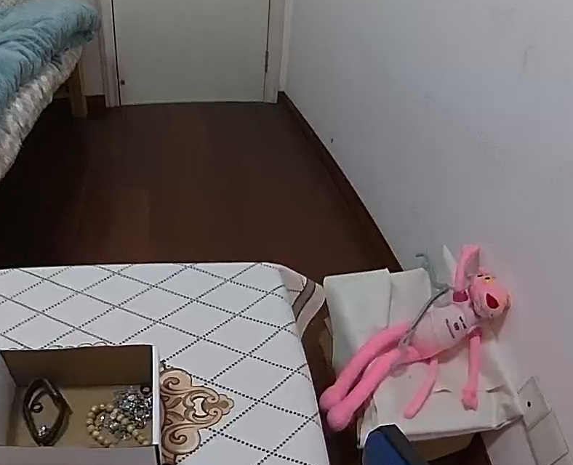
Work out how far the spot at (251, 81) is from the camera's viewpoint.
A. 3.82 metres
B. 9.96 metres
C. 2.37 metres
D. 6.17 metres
C

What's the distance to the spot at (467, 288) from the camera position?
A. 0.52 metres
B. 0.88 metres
B

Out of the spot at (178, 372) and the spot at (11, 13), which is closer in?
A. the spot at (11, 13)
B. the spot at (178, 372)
B

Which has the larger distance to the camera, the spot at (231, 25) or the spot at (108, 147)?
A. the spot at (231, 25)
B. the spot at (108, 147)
A

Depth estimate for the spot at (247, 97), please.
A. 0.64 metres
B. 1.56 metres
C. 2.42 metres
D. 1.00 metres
C

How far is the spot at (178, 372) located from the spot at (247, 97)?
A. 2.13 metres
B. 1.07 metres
A

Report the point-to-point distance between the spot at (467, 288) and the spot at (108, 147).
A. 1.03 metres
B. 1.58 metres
B

